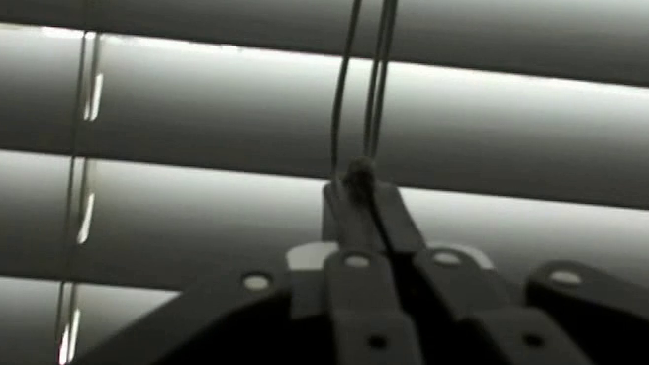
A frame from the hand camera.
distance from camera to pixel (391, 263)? about 0.131 meters
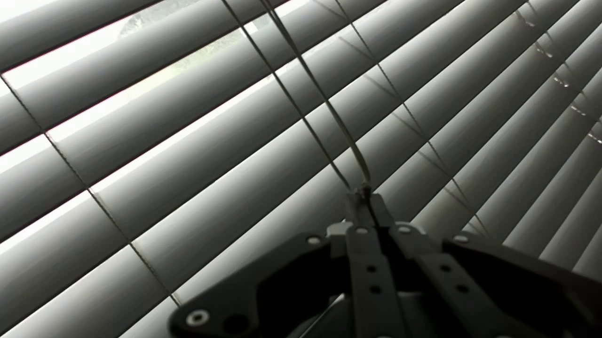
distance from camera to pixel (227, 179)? about 0.262 meters
